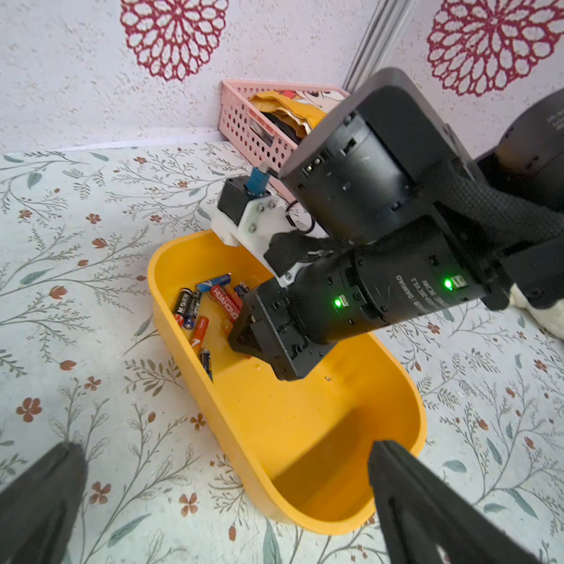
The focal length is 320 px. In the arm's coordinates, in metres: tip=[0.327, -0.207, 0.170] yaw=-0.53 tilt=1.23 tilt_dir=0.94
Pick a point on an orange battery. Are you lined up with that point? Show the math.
Orange battery: at (202, 320)
Going straight down, the gripper lands at: (169, 531)
Error right in the picture ≈ 0.009 m
Error up in the picture ≈ 0.155 m
Picture right, in the arm's axes = (cos(yaw), sin(yaw)) = (cos(-0.53), sin(-0.53)) = (0.863, -0.506)
Picture up, in the arm's axes = (-sin(yaw), cos(yaw)) = (0.506, 0.863)
Move = error right × picture right + error up × picture up = 0.009 × (0.863, -0.506) + 0.155 × (0.506, 0.863) = (0.086, 0.129) m
Target = tip + move = (0.327, -0.207) + (0.086, 0.129) = (0.413, -0.078) m
Length of the move = √(0.086² + 0.129²) = 0.155 m
Lined up (within 0.02 m)? 0.155 ≥ 0.02, so no
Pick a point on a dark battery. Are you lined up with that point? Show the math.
Dark battery: at (186, 294)
Going straight down, the gripper lands at: (169, 531)
Error right in the picture ≈ -0.009 m (measured parallel to the ground, though from here the point appears right of the landing spot)
Error up in the picture ≈ 0.178 m
Picture right, in the arm's axes = (cos(yaw), sin(yaw)) = (cos(-0.53), sin(-0.53)) = (0.863, -0.506)
Picture up, in the arm's axes = (-sin(yaw), cos(yaw)) = (0.506, 0.863)
Move = error right × picture right + error up × picture up = -0.009 × (0.863, -0.506) + 0.178 × (0.506, 0.863) = (0.082, 0.158) m
Target = tip + move = (0.327, -0.207) + (0.082, 0.158) = (0.409, -0.049) m
Length of the move = √(0.082² + 0.158²) = 0.178 m
Lined up (within 0.02 m)? 0.178 ≥ 0.02, so no
